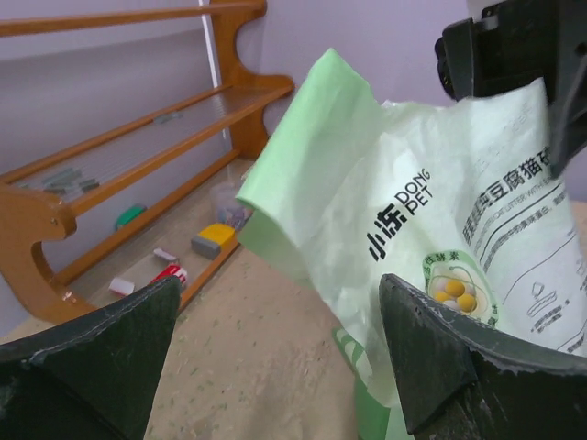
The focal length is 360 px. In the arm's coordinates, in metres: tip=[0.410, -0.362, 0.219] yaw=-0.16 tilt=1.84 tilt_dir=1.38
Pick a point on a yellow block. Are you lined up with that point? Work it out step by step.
Yellow block: at (218, 233)
Going straight down, the gripper lands at: (278, 282)
Gap right in the image ≈ -0.112 m
Gap up in the image ≈ 0.297 m
Image right, in the arm's axes = (cos(yaw), sin(yaw)) = (cos(-0.16), sin(-0.16)) = (0.987, -0.159)
Image up, in the arm's axes = (-sin(yaw), cos(yaw)) = (0.159, 0.987)
Move = gap right * image right + gap up * image up = -0.112 * (0.987, -0.159) + 0.297 * (0.159, 0.987) = (-0.063, 0.311) m
Target = tip + move = (0.410, -0.362) + (-0.063, 0.311) = (0.347, -0.051) m
Length of the move = sqrt((-0.063)^2 + 0.311^2) = 0.317 m
Lined up (within 0.02 m)? 0.317 >= 0.02, so no
